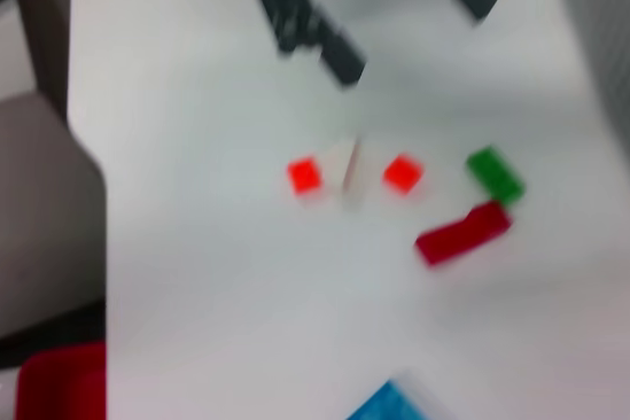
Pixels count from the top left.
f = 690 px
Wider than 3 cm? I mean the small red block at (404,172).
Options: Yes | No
No

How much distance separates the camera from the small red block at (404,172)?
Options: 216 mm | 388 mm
388 mm

